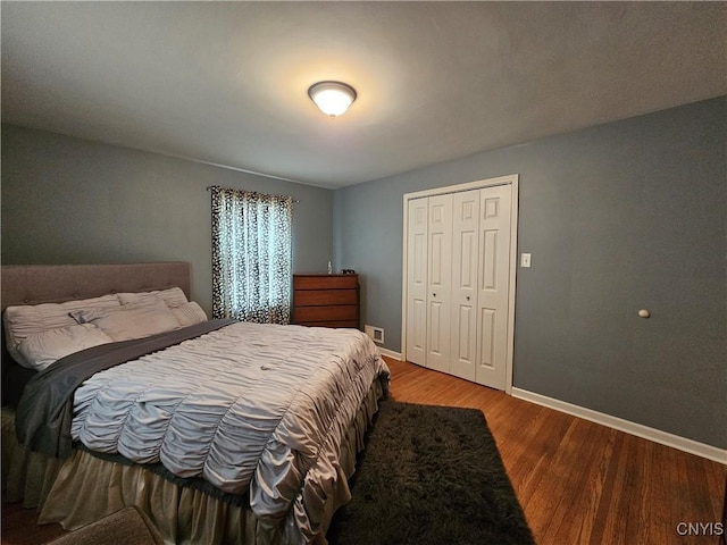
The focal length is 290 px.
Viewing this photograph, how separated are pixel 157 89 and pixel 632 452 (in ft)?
12.6

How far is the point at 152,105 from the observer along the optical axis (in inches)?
75.7

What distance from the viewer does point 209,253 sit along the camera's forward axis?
322 centimetres

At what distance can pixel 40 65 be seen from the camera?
4.95 feet

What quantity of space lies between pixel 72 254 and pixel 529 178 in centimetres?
399

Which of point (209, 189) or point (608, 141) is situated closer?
point (608, 141)

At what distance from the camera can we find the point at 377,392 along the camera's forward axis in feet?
7.80

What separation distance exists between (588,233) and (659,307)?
677 mm

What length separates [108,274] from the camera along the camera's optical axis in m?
2.37

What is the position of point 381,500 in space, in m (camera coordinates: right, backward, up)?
(0.09, -1.50, -1.20)

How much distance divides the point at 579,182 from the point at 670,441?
6.40 ft

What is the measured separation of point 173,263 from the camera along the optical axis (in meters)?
2.85

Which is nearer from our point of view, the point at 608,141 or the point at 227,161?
the point at 608,141

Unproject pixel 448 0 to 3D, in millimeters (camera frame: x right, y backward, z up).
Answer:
(339, -1144, 1089)

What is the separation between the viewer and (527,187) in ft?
8.46

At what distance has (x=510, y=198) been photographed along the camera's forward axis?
268 cm

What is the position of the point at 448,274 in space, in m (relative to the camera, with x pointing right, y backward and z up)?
(0.94, -3.17, -0.02)

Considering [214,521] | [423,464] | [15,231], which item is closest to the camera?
[214,521]

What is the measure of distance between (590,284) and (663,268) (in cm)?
42

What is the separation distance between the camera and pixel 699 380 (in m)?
1.87

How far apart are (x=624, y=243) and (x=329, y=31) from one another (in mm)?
2410

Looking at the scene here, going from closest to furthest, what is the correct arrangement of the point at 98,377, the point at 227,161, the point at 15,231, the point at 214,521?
1. the point at 214,521
2. the point at 98,377
3. the point at 15,231
4. the point at 227,161

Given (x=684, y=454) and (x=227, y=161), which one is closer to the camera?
(x=684, y=454)
